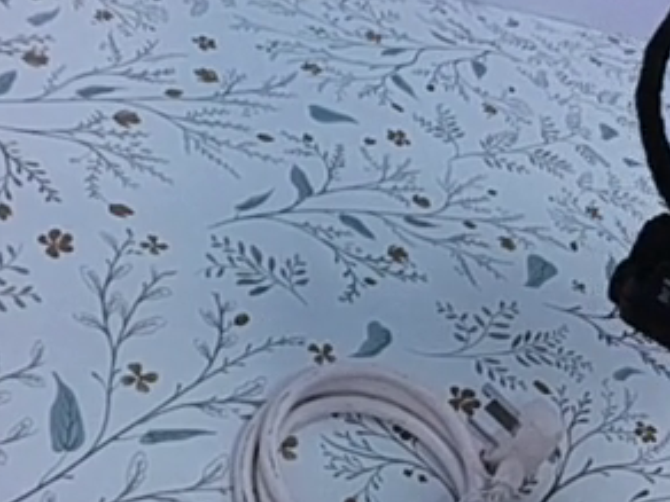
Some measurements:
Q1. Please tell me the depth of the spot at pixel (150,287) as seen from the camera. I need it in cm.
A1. 33.9 centimeters

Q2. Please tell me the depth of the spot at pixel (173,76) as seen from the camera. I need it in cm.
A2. 46.1 centimeters

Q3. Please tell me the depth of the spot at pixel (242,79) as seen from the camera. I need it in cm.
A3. 48.4 centimeters

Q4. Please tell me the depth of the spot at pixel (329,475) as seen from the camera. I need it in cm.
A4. 30.1 centimeters

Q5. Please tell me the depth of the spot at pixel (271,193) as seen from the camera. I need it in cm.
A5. 41.2 centimeters

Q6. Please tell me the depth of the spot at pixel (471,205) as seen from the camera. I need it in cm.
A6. 46.4 centimeters

